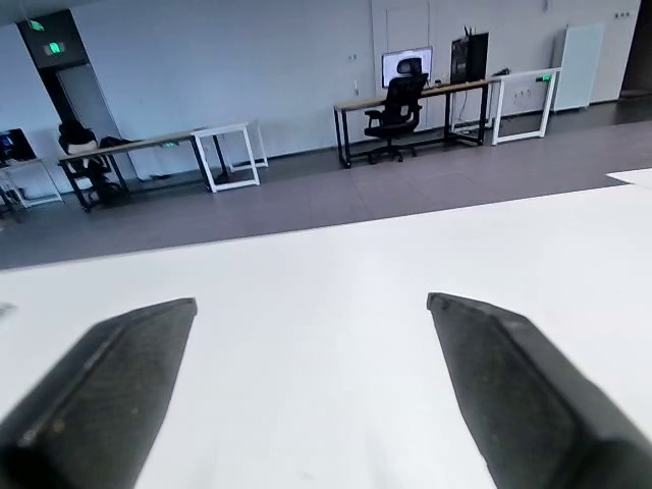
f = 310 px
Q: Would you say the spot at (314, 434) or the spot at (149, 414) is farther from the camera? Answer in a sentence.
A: Out of the spot at (314, 434) and the spot at (149, 414), the one further from the camera is the spot at (314, 434).
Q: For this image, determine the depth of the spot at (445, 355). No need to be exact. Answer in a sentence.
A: As far as I can tell, the spot at (445, 355) is 4in from the camera.
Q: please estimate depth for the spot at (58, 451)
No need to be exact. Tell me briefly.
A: From the lens, the spot at (58, 451) is about 2in away.
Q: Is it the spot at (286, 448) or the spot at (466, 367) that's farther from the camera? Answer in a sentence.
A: As for the spot at (286, 448) and the spot at (466, 367), the farther away is the spot at (286, 448).
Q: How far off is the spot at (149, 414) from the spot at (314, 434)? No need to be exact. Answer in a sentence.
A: The 3D distance between the spot at (314, 434) and the spot at (149, 414) comes to 4in.
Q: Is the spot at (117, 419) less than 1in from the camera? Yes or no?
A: no
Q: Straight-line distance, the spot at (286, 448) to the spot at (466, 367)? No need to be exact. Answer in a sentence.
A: The Euclidean distance from the spot at (286, 448) to the spot at (466, 367) measures 5in.
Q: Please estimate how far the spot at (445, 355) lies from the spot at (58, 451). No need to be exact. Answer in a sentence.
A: In the real scene, the spot at (445, 355) and the spot at (58, 451) are separated by 3in, point to point.
